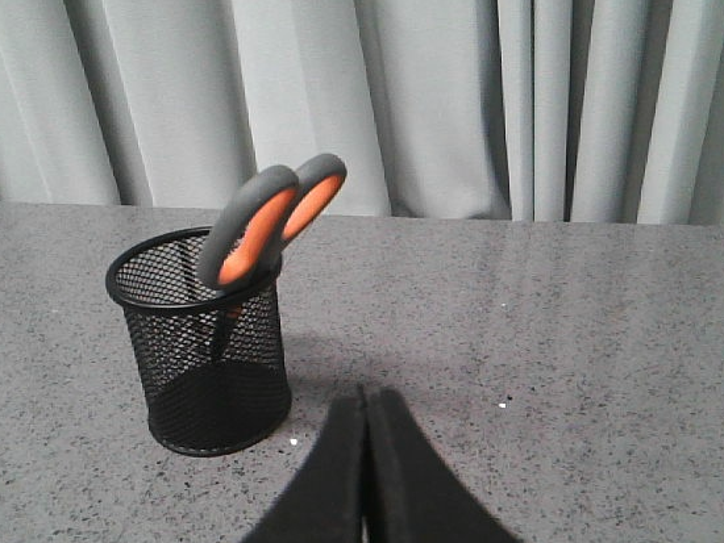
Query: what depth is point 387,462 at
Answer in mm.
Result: It's 87 millimeters away.
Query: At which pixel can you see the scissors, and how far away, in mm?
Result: 265,221, 262 millimeters
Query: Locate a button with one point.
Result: I don't see the button anywhere in the frame.
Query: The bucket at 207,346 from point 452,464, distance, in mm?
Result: About 136 millimeters apart.
